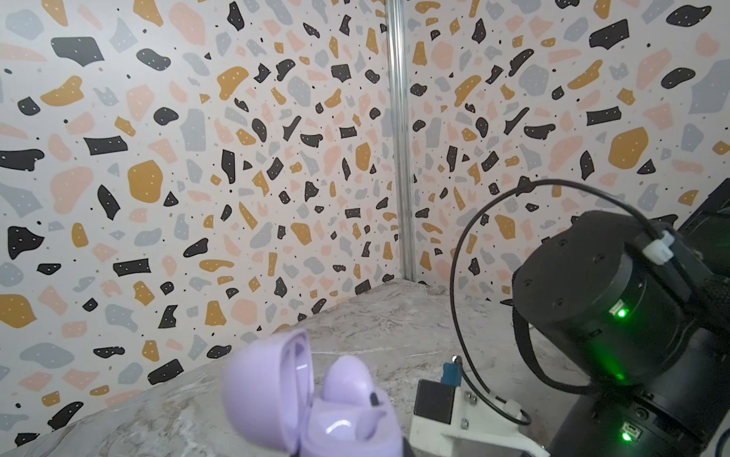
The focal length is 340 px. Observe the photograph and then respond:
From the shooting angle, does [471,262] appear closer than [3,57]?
No

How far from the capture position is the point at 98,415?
0.501 m

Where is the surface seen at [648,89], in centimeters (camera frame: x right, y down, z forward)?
(47.5, -21.3, 62.8)

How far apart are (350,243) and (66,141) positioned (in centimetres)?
58.2

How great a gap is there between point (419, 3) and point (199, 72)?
55.0cm

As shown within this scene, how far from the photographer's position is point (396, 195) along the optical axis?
99.1 centimetres

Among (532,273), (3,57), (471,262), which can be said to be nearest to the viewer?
(532,273)

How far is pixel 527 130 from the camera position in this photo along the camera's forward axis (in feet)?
2.516

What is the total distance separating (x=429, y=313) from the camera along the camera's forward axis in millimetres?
749

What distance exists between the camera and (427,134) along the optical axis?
3.054 feet

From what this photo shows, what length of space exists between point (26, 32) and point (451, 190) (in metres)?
0.820

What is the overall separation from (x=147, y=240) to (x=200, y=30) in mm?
349

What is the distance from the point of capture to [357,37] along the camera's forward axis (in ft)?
2.796

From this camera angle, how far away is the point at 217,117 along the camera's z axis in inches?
25.32

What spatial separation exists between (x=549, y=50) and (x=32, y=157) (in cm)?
88.7

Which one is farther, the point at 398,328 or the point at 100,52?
the point at 398,328

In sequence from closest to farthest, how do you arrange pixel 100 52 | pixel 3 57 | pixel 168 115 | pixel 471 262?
pixel 3 57
pixel 100 52
pixel 168 115
pixel 471 262

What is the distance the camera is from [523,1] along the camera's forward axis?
29.15 inches

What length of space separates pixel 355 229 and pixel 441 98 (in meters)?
0.366

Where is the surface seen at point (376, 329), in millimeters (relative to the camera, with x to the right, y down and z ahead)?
(23, 200, 700)

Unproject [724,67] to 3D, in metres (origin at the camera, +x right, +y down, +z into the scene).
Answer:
(0.533, -0.219, 0.566)

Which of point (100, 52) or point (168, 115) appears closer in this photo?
point (100, 52)

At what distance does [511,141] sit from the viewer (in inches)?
31.18
